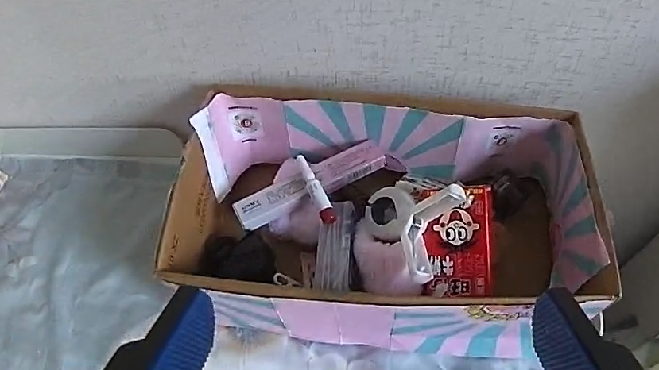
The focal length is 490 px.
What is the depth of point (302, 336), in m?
0.379
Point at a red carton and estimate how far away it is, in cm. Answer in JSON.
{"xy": [456, 240], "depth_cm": 36.6}
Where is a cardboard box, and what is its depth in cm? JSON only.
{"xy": [359, 318], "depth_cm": 32.8}
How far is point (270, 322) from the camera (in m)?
0.358
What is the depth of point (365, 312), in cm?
31.7
